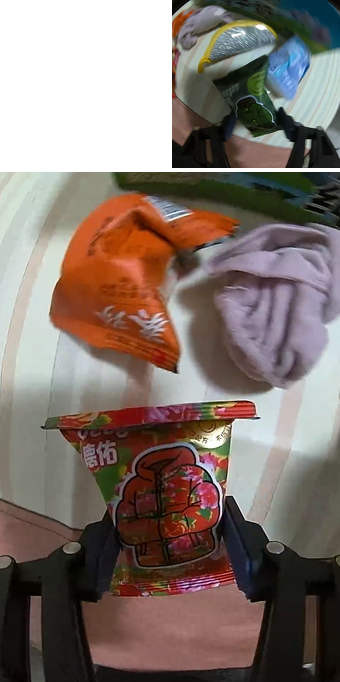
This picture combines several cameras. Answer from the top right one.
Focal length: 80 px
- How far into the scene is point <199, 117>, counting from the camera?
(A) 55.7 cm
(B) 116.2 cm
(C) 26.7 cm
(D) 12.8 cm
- D
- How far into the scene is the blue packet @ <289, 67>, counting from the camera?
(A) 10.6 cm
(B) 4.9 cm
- A
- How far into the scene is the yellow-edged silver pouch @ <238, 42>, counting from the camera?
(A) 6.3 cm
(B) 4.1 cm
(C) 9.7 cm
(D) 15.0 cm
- C
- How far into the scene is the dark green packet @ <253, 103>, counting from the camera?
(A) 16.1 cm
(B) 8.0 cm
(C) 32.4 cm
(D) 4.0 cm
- B
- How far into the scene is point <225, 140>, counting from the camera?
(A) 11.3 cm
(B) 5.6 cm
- B
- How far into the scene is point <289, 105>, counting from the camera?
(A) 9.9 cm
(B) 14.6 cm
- B
